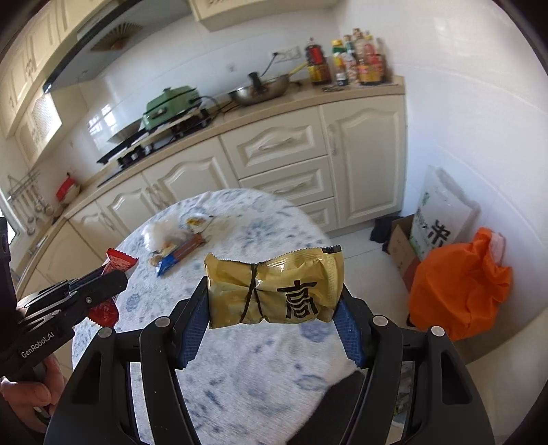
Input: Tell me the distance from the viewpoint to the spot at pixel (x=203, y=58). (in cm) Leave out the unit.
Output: 93.3
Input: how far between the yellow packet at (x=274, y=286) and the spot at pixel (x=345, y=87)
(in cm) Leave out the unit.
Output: 94.1
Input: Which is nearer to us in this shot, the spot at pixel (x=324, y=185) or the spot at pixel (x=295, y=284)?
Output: spot at pixel (x=295, y=284)
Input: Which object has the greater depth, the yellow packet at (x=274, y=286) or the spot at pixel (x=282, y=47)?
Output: spot at pixel (x=282, y=47)
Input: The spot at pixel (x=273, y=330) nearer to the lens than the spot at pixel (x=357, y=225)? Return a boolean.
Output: true
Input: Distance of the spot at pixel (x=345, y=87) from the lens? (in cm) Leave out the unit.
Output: 72.4
